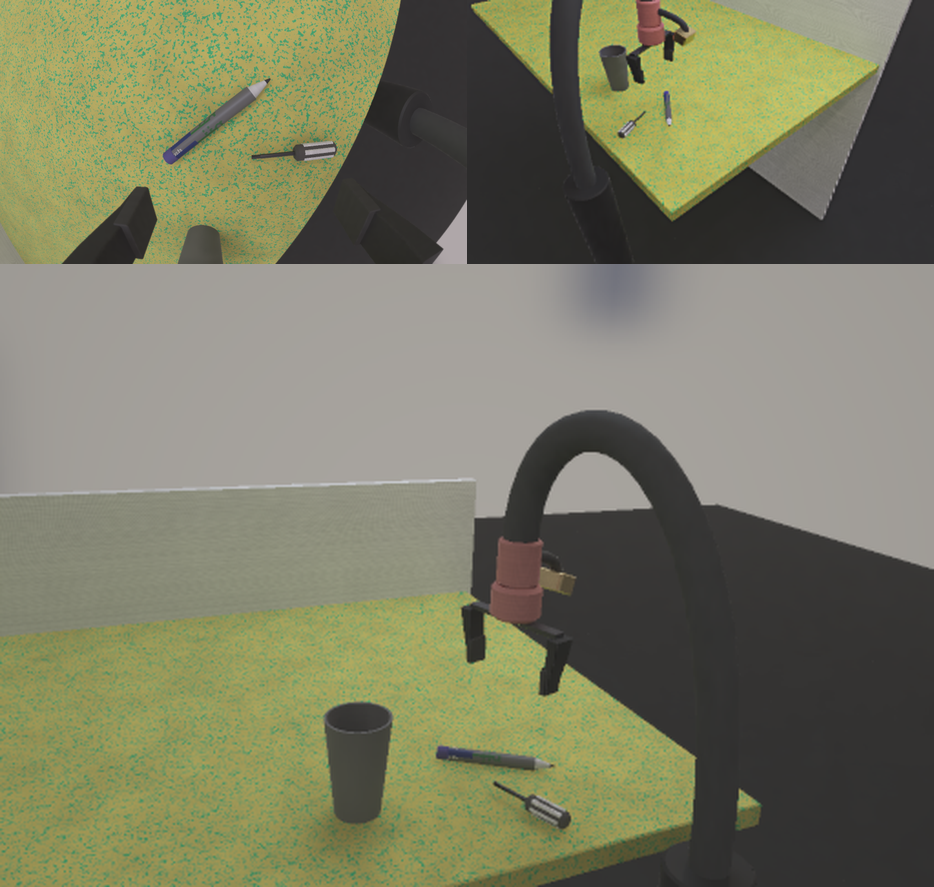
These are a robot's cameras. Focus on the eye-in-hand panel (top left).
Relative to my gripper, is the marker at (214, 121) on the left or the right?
Left.
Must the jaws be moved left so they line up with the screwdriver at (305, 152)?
No.
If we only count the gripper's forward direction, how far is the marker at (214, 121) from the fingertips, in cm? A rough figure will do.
11 centimetres.
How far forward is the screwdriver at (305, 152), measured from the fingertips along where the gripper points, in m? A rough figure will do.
0.11 metres.
